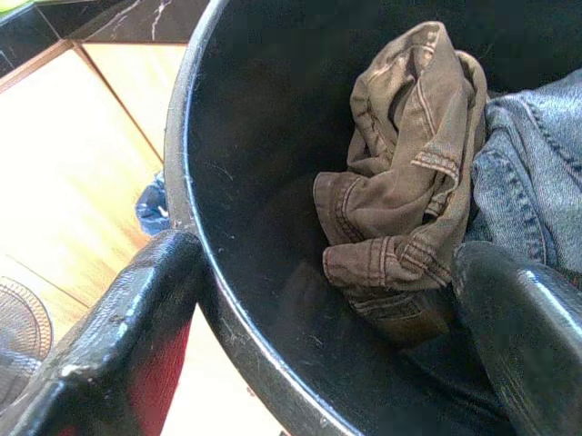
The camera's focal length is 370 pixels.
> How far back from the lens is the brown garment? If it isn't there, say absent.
It's roughly 20.5 centimetres from the lens.
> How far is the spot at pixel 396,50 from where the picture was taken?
Close to 23.1 centimetres.
